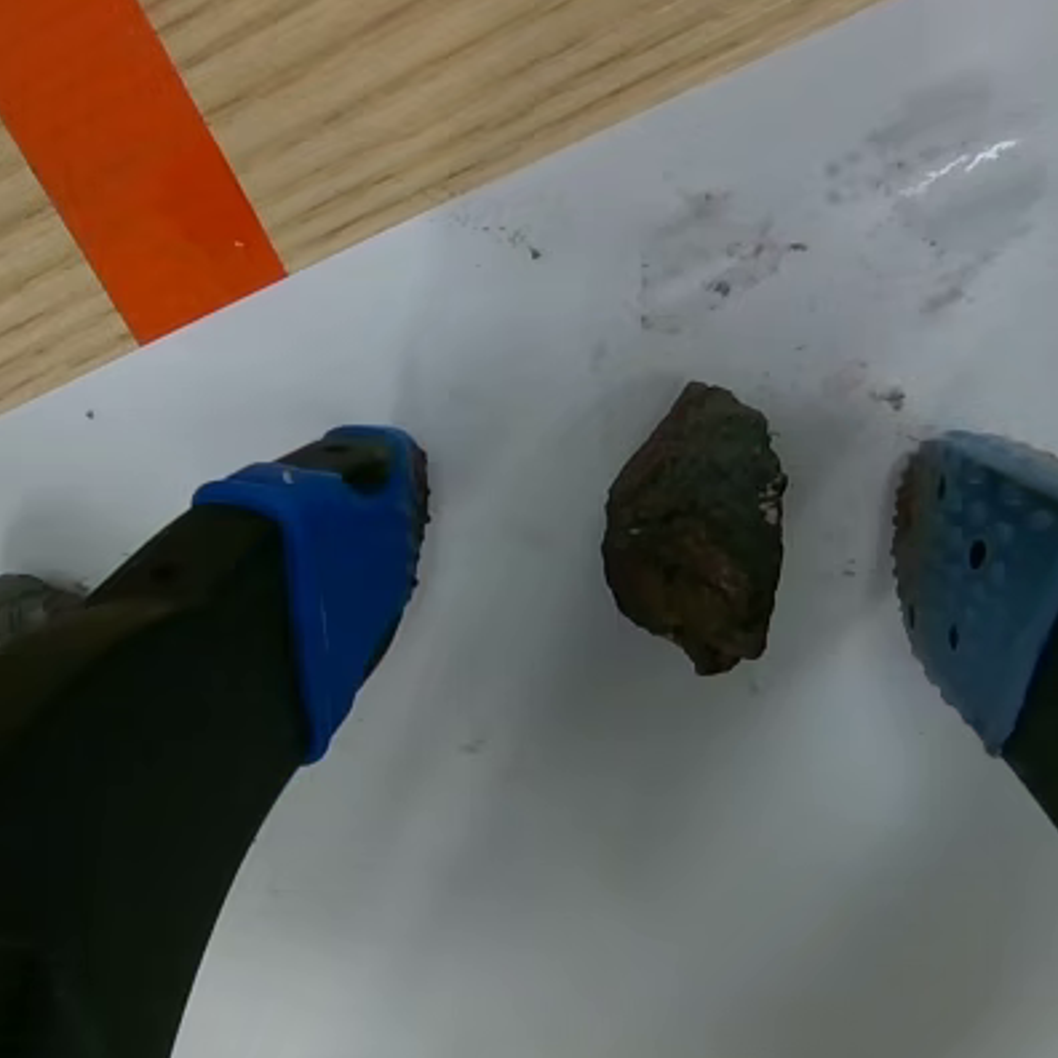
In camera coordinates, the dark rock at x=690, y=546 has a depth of 10.3 cm.
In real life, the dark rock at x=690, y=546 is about 2.8 cm long.
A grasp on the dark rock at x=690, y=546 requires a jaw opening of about 1.8 cm.
